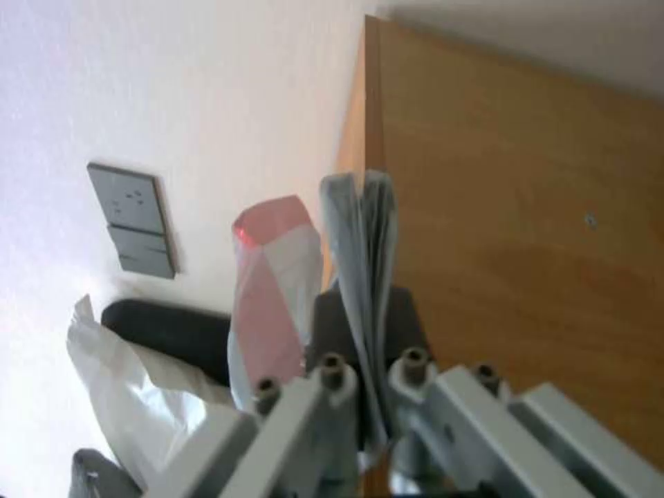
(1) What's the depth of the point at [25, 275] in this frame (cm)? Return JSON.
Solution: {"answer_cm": 60.5}
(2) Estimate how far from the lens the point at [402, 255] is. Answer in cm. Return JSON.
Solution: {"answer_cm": 17.9}
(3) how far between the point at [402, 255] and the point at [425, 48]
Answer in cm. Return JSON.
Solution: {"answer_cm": 18.4}
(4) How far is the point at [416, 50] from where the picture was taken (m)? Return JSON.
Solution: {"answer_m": 0.290}
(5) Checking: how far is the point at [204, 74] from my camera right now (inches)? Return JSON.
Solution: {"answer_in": 14.2}
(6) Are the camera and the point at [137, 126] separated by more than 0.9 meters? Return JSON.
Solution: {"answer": false}
